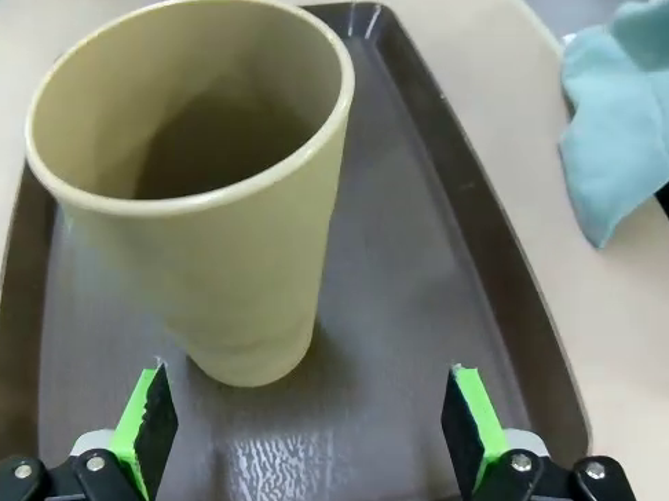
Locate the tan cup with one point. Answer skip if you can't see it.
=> (201, 171)
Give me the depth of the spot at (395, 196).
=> about 0.302 m
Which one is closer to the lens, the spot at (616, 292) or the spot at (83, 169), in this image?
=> the spot at (83, 169)
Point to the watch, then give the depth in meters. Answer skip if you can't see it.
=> skip
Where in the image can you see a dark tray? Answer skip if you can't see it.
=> (434, 253)
